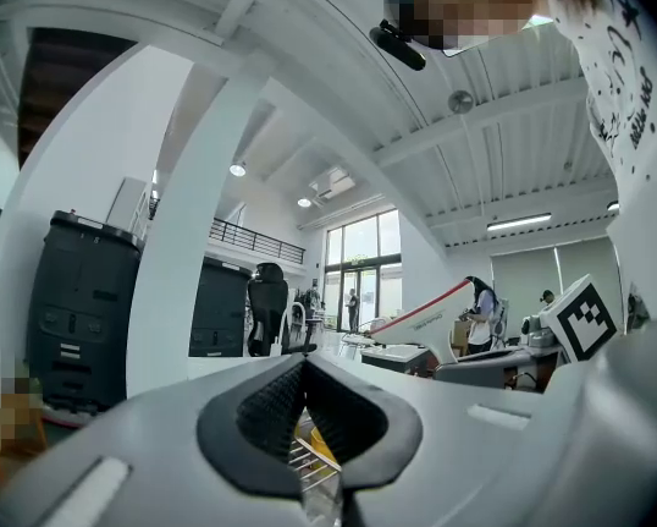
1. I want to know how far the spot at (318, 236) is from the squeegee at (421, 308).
approx. 7.53 m
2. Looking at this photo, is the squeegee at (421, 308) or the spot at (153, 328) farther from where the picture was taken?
the spot at (153, 328)
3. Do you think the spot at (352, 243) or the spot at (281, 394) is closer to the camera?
the spot at (281, 394)
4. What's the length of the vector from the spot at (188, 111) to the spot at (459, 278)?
approx. 8.16 m
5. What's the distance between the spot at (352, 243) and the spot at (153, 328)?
approx. 6.63 m
